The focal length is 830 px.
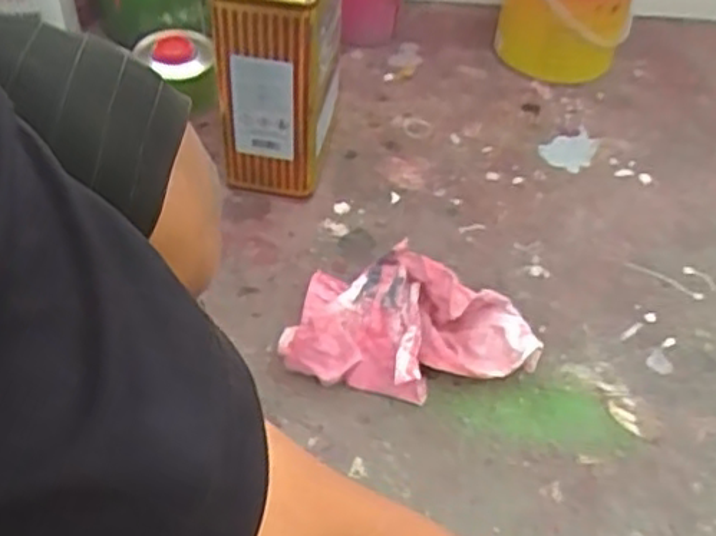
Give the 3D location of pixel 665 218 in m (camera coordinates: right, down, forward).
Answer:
(0.333, -0.054, 0.922)

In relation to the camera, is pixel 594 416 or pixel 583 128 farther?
pixel 583 128

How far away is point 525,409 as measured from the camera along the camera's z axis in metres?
0.764

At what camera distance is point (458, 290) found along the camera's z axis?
740 mm

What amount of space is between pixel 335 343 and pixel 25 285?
57.0 cm

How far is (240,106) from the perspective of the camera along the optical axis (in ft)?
2.943

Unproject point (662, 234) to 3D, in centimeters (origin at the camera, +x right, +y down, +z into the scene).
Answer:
(32.1, -3.6, 89.4)

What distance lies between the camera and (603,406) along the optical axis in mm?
762

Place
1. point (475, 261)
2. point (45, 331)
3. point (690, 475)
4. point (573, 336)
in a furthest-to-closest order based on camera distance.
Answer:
point (475, 261) > point (573, 336) > point (690, 475) > point (45, 331)

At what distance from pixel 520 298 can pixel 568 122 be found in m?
0.296

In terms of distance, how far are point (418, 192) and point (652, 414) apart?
1.183 ft

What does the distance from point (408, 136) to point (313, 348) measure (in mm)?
385

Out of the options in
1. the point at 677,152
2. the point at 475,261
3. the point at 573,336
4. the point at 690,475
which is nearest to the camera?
the point at 690,475

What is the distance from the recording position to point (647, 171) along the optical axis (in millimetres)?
979

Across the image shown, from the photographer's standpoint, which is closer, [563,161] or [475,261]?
[475,261]

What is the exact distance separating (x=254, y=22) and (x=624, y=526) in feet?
1.913

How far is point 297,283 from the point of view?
868mm

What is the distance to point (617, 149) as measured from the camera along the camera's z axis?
1004 mm

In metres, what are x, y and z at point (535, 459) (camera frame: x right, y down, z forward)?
(0.153, 0.165, 0.727)

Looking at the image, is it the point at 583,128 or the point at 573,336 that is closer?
the point at 573,336

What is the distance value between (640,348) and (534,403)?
12.5 cm

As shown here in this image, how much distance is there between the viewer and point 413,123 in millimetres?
1059

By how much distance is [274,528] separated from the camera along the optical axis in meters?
0.239
